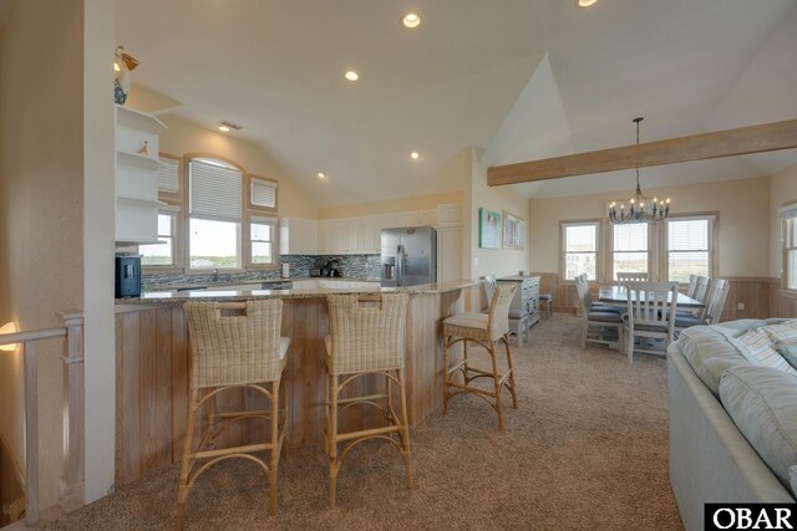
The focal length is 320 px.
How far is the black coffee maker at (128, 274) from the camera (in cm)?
177.0
